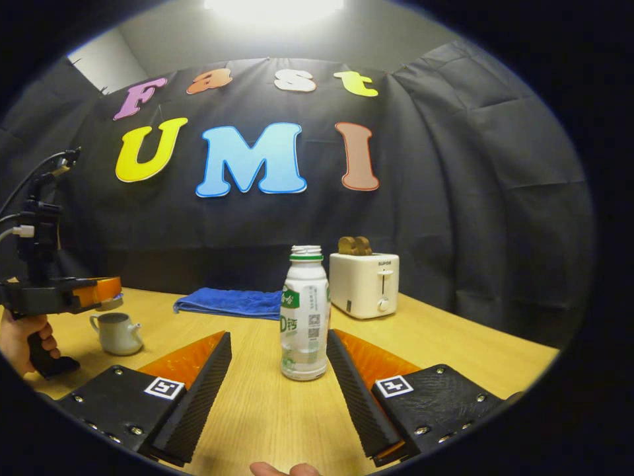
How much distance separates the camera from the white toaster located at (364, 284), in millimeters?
435 millimeters
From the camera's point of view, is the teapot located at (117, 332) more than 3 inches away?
Yes
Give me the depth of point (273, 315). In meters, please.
0.454 meters
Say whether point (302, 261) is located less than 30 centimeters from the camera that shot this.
Yes
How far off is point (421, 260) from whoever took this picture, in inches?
26.7 inches
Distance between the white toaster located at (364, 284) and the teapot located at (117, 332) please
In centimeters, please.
46.9 centimeters
